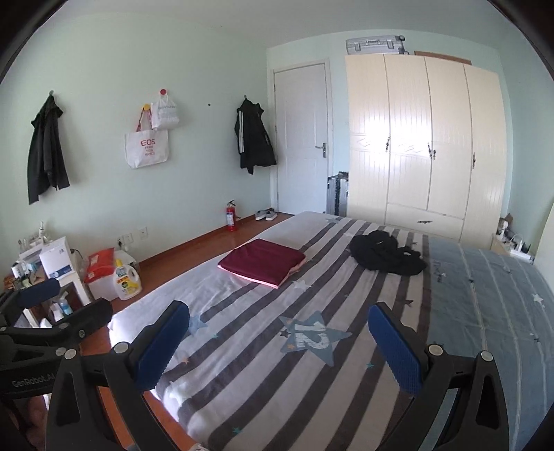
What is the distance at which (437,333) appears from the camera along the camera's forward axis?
1.559 ft

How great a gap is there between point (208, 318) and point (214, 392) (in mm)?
265

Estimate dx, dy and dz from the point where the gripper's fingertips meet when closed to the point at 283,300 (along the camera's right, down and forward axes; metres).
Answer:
(0.020, 0.159, 0.573)

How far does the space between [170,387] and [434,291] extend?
92.6 centimetres

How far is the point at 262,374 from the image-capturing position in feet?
1.478

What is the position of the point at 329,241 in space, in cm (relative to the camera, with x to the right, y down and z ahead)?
(27.5, -0.1, 110.8)

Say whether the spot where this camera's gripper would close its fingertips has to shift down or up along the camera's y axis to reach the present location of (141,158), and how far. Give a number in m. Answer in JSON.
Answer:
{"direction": "up", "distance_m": 0.742}

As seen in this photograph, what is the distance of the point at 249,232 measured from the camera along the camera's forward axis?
2495 millimetres

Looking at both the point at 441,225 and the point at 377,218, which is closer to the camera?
the point at 441,225

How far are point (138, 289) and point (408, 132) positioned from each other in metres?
2.568

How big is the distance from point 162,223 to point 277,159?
178.1 cm

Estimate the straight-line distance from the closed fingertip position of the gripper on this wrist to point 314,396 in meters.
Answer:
0.412

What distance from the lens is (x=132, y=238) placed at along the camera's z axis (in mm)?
1613

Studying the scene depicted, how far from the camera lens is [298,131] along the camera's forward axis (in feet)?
8.309

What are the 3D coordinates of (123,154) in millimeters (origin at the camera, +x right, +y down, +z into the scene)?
(-1288, -730, 1339)

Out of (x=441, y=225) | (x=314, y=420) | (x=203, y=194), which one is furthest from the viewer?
(x=203, y=194)

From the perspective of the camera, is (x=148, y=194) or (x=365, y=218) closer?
(x=148, y=194)

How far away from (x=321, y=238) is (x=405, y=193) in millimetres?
1100

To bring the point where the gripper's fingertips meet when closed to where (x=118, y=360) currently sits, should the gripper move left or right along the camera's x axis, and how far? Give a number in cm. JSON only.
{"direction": "left", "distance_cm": 6.2}

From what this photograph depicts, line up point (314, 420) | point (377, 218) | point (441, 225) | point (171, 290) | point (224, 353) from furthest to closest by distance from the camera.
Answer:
point (377, 218) > point (441, 225) > point (171, 290) > point (224, 353) > point (314, 420)

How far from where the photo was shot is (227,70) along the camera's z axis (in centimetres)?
189.1

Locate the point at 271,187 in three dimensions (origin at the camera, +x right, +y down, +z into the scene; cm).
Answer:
(-7.6, -79.0, 304.3)

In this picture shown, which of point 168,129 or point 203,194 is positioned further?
point 203,194

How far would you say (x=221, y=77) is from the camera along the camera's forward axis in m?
1.879

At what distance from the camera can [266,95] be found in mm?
2510

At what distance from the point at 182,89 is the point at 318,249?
6.530ft

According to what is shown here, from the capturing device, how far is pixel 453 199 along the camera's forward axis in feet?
4.476
